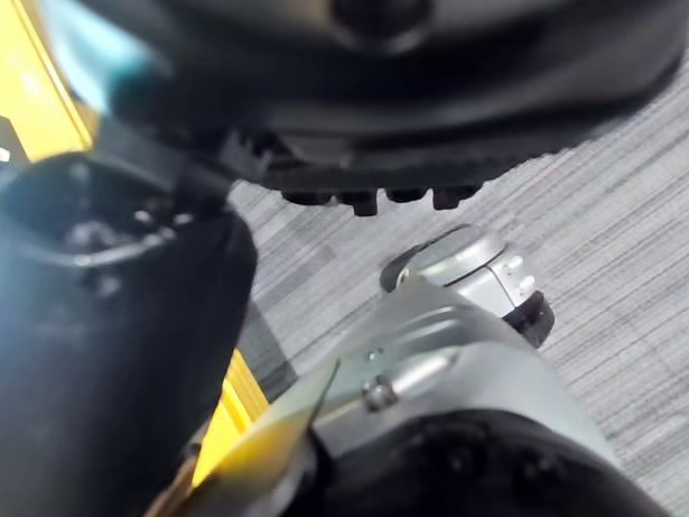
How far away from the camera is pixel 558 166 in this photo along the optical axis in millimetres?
561

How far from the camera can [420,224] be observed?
61.8cm

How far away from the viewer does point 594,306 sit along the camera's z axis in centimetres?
54.6

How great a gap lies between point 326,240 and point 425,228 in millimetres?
187

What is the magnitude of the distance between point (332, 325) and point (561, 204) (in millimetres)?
447

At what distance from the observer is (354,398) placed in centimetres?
7.4

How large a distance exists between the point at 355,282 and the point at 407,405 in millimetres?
581

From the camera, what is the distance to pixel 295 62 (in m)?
0.04

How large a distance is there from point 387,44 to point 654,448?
75.5 cm

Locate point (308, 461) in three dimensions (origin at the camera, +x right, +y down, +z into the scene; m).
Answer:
(-0.006, 0.036, 0.060)

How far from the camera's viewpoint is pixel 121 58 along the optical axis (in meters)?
0.04

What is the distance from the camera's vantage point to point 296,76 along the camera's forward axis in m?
0.04

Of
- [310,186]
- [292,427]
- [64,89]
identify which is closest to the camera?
[310,186]

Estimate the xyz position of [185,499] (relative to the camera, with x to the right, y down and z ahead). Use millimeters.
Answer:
(-27, 41, 58)

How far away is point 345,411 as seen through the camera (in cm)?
7.1

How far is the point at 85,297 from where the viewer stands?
42 millimetres

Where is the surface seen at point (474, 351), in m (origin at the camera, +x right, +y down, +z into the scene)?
(0.031, 0.022, 0.081)

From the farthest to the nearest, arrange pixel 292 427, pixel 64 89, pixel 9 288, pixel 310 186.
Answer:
pixel 64 89
pixel 292 427
pixel 310 186
pixel 9 288

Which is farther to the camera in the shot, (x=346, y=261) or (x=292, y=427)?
(x=346, y=261)

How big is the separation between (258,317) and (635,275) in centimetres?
65.9

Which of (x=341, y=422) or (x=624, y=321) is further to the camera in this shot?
(x=624, y=321)

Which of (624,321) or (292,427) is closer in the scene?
(292,427)

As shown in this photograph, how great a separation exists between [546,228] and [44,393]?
64.4 centimetres
